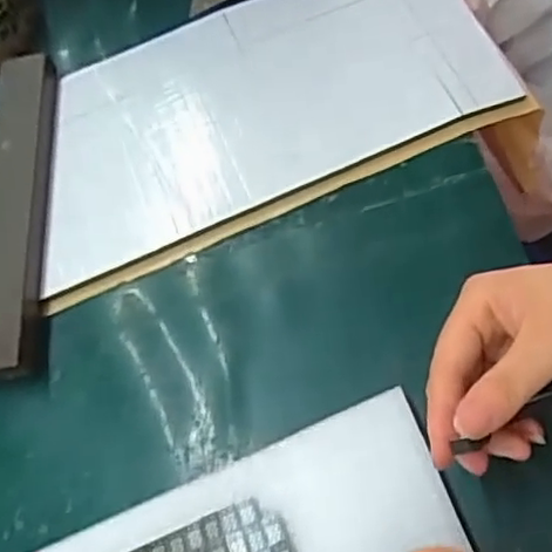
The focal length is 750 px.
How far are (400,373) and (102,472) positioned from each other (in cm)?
15.2

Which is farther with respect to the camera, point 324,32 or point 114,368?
point 324,32

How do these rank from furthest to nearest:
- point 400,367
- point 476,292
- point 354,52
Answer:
point 354,52 > point 400,367 > point 476,292

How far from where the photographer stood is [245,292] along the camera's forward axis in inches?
16.28

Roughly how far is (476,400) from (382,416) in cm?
7.5

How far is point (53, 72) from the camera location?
0.505 metres

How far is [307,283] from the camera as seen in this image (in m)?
0.404

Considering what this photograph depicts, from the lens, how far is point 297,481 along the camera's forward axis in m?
0.350

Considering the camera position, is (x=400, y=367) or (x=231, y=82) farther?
(x=231, y=82)

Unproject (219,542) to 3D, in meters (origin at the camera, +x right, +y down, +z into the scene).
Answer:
(-0.023, 0.117, 0.344)

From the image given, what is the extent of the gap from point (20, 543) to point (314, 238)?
204mm

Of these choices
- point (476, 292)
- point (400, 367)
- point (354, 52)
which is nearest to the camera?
point (476, 292)

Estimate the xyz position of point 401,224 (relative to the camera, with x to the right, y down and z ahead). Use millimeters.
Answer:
(70, -28, 409)

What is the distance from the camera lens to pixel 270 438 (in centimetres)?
36.7

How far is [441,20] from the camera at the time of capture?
1.518 ft

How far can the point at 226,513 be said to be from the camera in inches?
13.76

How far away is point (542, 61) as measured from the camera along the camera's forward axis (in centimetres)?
96.7

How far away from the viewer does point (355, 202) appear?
1.393ft

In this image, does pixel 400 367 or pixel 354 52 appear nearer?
pixel 400 367

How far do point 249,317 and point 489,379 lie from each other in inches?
6.07

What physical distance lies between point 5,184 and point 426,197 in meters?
0.246

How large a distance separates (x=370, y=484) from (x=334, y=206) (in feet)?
0.523

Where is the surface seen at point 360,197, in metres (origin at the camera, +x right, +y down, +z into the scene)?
(0.049, -0.045, 0.425)
